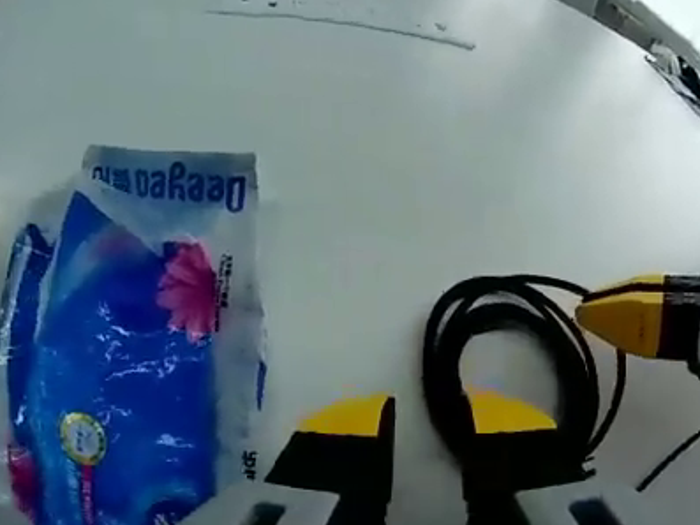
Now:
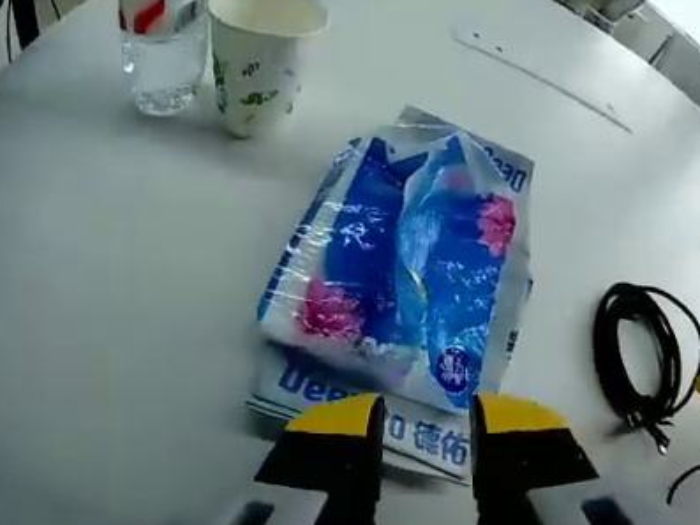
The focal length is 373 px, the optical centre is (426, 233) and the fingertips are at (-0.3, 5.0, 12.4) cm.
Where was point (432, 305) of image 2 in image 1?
[112, 459]
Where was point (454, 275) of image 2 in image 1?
[140, 394]
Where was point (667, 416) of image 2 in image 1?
[591, 452]
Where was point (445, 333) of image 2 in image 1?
[147, 486]
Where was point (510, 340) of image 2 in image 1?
[247, 463]
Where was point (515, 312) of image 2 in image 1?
[246, 421]
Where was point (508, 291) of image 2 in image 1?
[234, 385]
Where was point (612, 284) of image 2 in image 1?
[452, 286]
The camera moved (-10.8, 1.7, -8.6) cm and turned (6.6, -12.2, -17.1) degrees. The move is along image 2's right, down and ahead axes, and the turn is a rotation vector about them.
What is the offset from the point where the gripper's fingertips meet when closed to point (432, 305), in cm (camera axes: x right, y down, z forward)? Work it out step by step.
Match in image 1: (112, 459)
Lens distortion: too large to triangulate
Depth by eye ≈ 17.9 cm
Right of the camera = (x - centre x) × depth / focal length = (432 - 426) × 17.9 / 373 = 0.3 cm
Down from the camera = (y - centre y) × depth / focal length = (305 - 233) × 17.9 / 373 = 3.5 cm
Offset = (right, down, depth) - fingertips = (0.3, 3.5, 17.9) - (-0.3, 5.0, 12.4) = (0.6, -1.5, 5.5) cm
Would closing now pinch that exact spot? no
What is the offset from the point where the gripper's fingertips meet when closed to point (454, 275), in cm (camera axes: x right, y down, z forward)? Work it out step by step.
Match in image 1: (140, 394)
Lens distortion: too large to triangulate
Depth by eye ≈ 19.4 cm
Right of the camera = (x - centre x) × depth / focal length = (454 - 426) × 19.4 / 373 = 1.5 cm
Down from the camera = (y - centre y) × depth / focal length = (275 - 233) × 19.4 / 373 = 2.2 cm
Offset = (right, down, depth) - fingertips = (1.5, 2.2, 19.4) - (-0.3, 5.0, 12.4) = (1.8, -2.8, 7.0) cm
Would closing now pinch that exact spot? no
